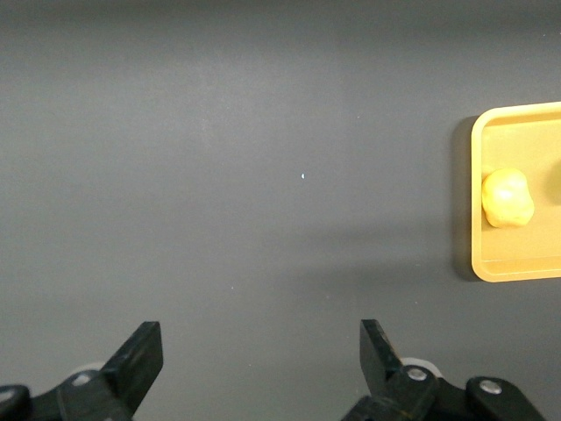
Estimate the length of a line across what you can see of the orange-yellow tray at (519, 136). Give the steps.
Real size ~ 26.6 cm
Opposite edges: (516, 106), (516, 280)
Size in the image = 280 - 106 = 174 px
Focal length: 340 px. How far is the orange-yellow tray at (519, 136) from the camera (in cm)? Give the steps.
Distance = focal length * real size / size in the image = 340 * 26.6 / 174 = 52.0 cm
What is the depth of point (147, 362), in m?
0.136
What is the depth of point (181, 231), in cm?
56.0
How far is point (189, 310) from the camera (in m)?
0.586
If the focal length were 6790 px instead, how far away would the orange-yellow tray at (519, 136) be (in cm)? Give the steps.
Distance = focal length * real size / size in the image = 6790 * 26.6 / 174 = 1038.0 cm
